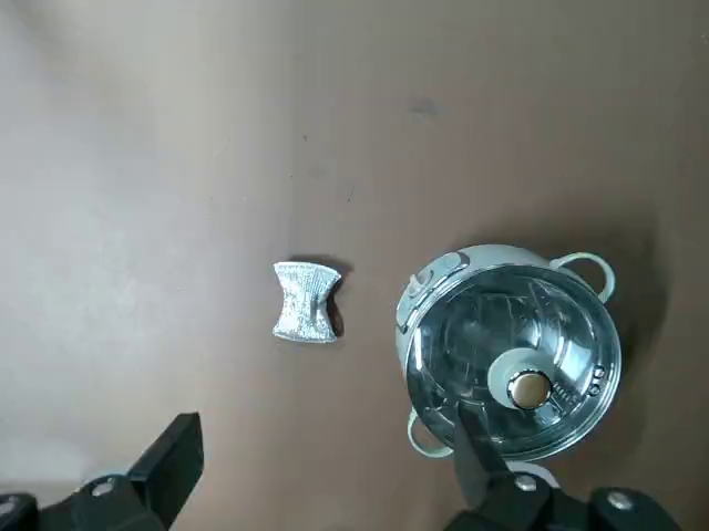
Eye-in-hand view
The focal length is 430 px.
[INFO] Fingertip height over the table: 45.1 cm
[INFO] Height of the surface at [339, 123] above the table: 0.0 cm
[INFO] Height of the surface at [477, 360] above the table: 2.2 cm
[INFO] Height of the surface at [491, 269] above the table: 12.6 cm
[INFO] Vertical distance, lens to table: 59.3 cm
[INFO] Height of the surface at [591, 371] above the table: 11.8 cm
